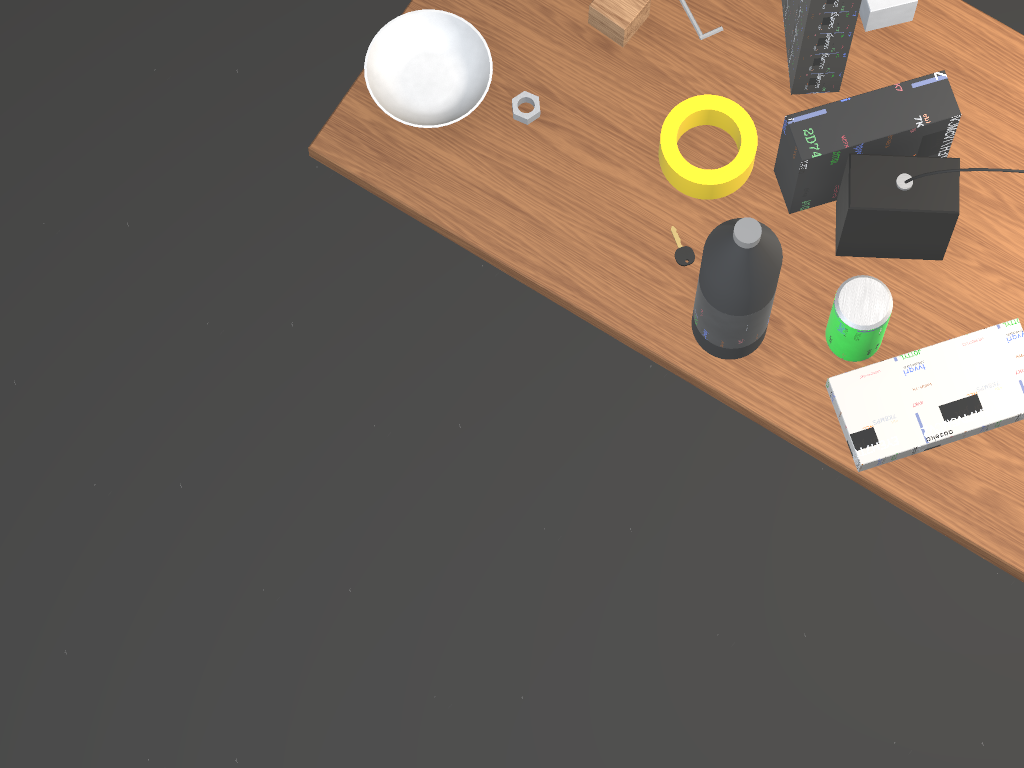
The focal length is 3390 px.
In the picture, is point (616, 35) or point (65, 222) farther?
point (65, 222)

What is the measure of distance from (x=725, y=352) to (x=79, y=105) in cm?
123.0

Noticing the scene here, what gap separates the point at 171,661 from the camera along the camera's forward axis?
4490 mm

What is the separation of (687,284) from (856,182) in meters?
0.252

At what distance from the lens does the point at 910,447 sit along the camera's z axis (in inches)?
152.63

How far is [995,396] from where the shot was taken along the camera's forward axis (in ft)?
12.782

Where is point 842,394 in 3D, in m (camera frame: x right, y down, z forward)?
(0.380, 0.012, 3.896)

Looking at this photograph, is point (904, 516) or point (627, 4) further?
point (904, 516)

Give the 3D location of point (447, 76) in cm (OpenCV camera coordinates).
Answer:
(-7.7, -36.6, 404.3)

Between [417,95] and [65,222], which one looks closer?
[417,95]

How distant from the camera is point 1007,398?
3.895 metres

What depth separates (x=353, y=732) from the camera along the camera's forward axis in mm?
4461

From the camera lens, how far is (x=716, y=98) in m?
3.988

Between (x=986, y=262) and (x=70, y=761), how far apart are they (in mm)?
1384

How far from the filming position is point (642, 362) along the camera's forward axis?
462.0cm

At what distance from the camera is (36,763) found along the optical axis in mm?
4447

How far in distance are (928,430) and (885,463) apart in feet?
0.207
